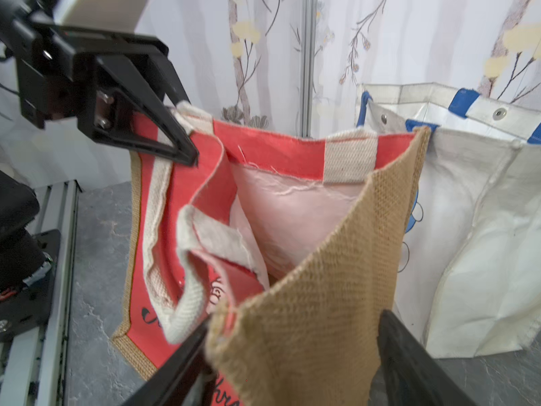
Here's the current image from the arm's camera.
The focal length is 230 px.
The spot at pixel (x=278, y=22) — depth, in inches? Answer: 28.2 in
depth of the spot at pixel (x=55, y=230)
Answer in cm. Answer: 47.5 cm
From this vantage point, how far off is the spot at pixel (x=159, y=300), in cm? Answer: 19.9 cm
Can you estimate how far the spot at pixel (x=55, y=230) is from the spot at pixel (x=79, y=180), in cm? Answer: 23.1 cm
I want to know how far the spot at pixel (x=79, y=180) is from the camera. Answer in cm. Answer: 65.7 cm
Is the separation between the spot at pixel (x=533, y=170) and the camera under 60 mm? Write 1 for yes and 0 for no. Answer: 0
